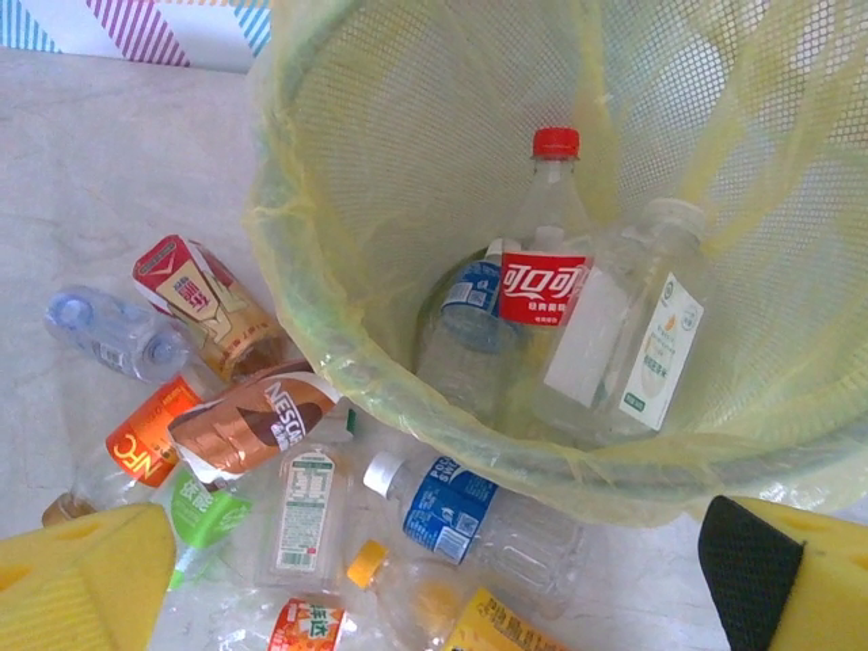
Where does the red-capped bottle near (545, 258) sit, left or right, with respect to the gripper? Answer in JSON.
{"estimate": "right"}
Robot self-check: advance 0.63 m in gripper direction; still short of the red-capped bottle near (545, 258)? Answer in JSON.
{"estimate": false}
